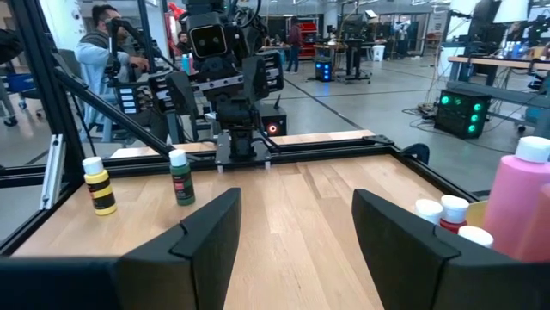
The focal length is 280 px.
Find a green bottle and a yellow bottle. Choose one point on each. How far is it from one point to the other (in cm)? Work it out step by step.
Green bottle: pixel (180, 169), depth ≈ 48.1 cm
Yellow bottle: pixel (96, 176), depth ≈ 46.0 cm
Difference across the image ≈ 13.4 cm
Depth difference = 48.1 − 46.0 = 2.1 cm
Distance = √(difference across the image² + depth difference²) = √(13.4² + 2.1²) = 13.6 cm
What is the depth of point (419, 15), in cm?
541.7
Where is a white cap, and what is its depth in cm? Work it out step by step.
Location: (534, 145)
Edges: (532, 136), (532, 162)
Span in the image = 162 − 136 = 26 px
True span ≈ 2.9 cm
Distance from the camera = focal length × true span / span in the image = 280 × 2.9 / 26 = 31.2 cm
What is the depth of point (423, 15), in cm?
541.0
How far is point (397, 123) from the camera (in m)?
3.62
